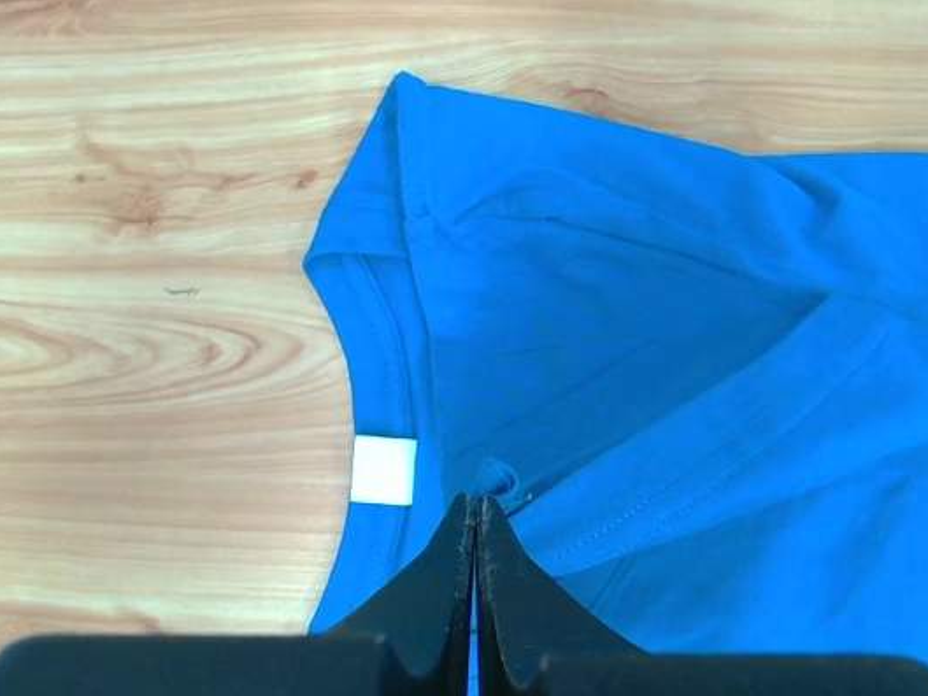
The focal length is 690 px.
Q: To reach the white label, which way would the cloth near (732, 376) need to slide across the image, right or left?
A: left
Q: Does the white label exceed the width that fits between gripper fingers opened to 4.4 cm? Write 1 for yes and 0 for no.
A: 0
